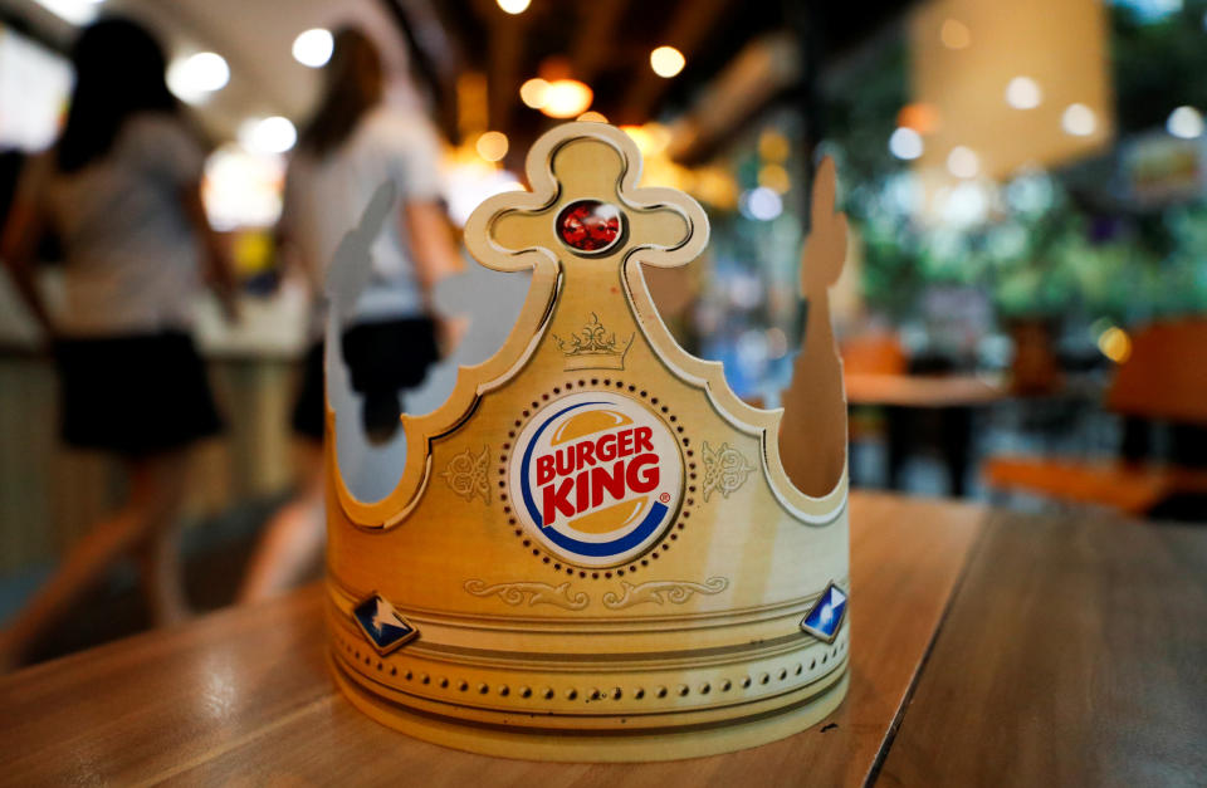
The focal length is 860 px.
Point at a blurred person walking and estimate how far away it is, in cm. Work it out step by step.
Pixel: (390, 294)
Endpoints: (289, 586), (375, 48)
Apparent size = √((375 - 289)² + (586 - 48)²) = 545 px
Real size ≈ 142.0 cm
Depth = focal length × real size / apparent size = 860 × 142.0 / 545 = 224.1 cm
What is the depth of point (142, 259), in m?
2.437
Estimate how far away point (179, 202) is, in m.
2.464
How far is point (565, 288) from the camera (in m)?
0.679
